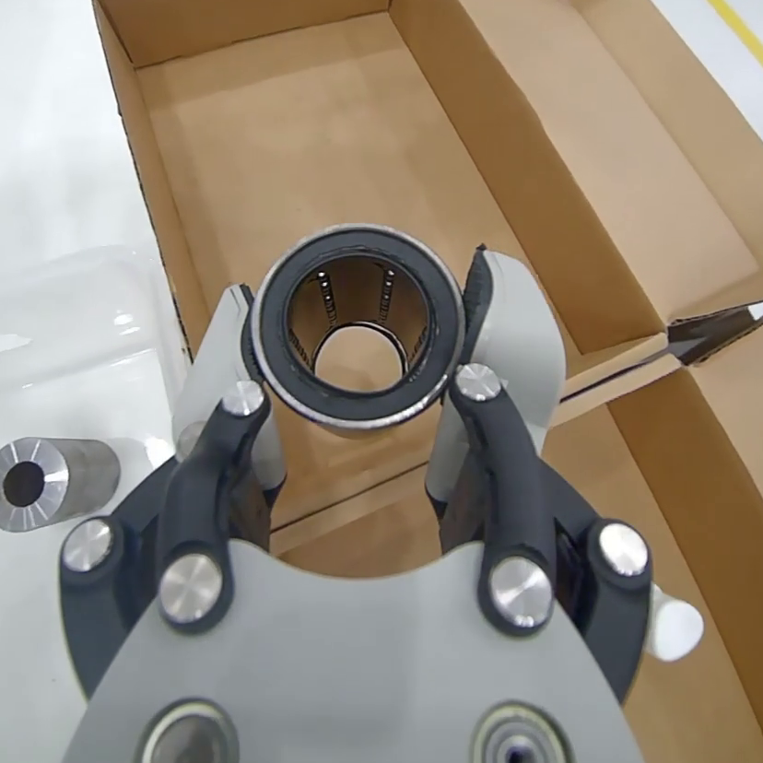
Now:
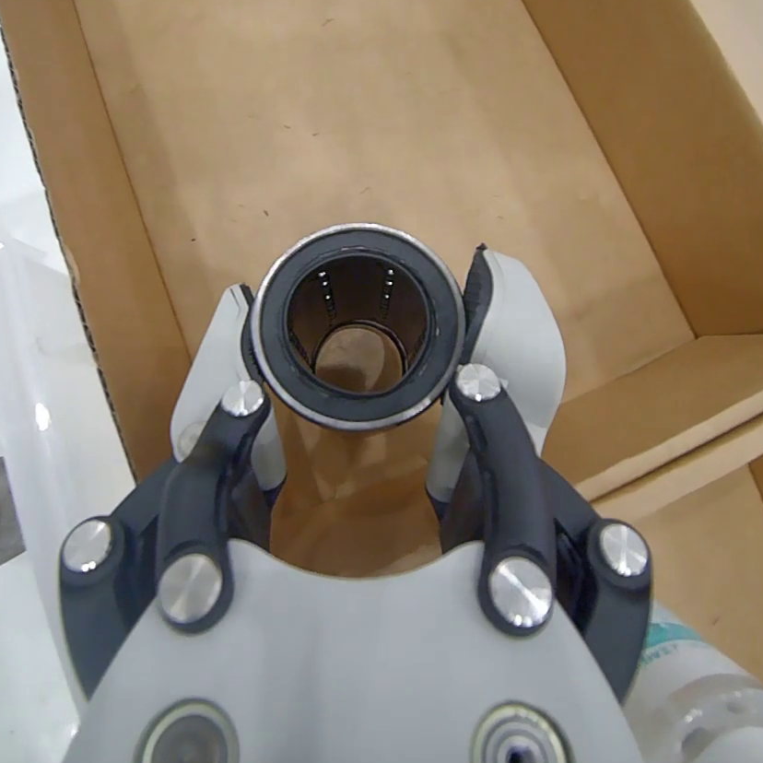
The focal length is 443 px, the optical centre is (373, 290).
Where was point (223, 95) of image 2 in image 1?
[254, 188]
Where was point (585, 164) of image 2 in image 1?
[502, 239]
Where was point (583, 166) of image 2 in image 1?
[500, 240]
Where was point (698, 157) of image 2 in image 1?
[566, 232]
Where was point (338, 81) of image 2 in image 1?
[334, 181]
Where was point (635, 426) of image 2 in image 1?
hidden
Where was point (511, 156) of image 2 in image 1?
[452, 233]
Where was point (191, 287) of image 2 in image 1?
hidden
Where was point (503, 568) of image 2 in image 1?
on the gripper
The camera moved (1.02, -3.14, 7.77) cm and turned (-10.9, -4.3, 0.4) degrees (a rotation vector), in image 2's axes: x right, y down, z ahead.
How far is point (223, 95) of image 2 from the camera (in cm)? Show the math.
Same point in image 1: (254, 188)
Lens distortion: small
Without the rotation = (254, 188) rotated by (10.9, 4.3, -0.4) degrees = (282, 98)
Disparity in x = 282 − 223 = 59 px
Pixels from centre = 282 − 373 = -91 px
Depth = (focal length × move right − pixels from centre × move ahead) / disparity = (443 × 1.02 − (-91) × 7.77) / 59 = (451.86 − (-707.07)) / 59 = 1158.93 / 59 = 19.6 cm
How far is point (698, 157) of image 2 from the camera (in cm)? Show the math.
Same point in image 1: (566, 232)
Lens distortion: too large to triangulate
Depth by eye ≈ 15.2 cm
